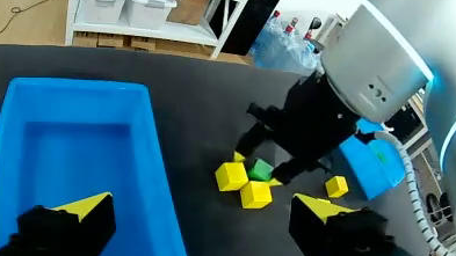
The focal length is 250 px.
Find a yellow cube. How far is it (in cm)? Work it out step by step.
Position in the image: (230, 175)
Edges: (216, 180), (245, 172)
Span in the image = √((245 - 216)² + (180 - 172)²) = 30 px
Physical span ≈ 4.1 cm
Depth = focal length · physical span / span in the image = 250 · 4.1 / 30 = 34.2 cm
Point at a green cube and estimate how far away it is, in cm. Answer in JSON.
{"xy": [261, 172], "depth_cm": 33.9}
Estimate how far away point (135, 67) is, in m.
0.41
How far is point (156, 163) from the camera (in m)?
0.23
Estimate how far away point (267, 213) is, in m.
0.33
